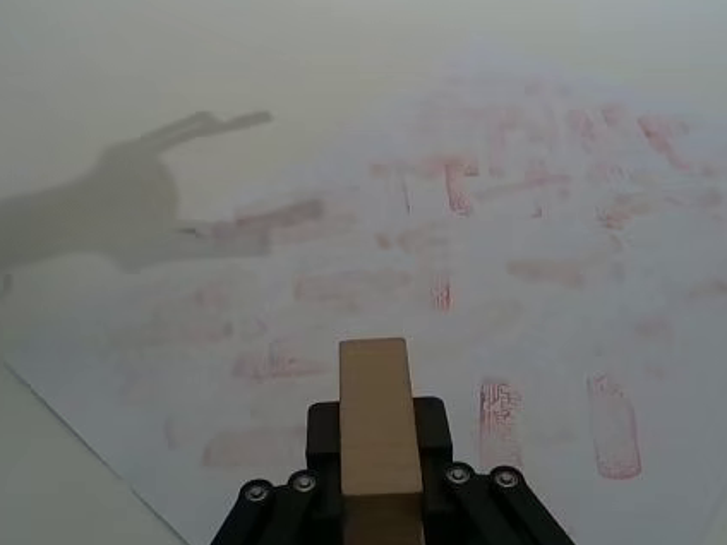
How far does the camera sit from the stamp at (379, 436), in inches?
~5.9 in.
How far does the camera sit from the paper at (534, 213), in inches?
~10.9 in.
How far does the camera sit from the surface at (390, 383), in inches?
~6.3 in.
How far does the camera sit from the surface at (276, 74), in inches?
~14.5 in.
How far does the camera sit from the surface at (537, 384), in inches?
~8.4 in.
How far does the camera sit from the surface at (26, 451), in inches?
~7.8 in.
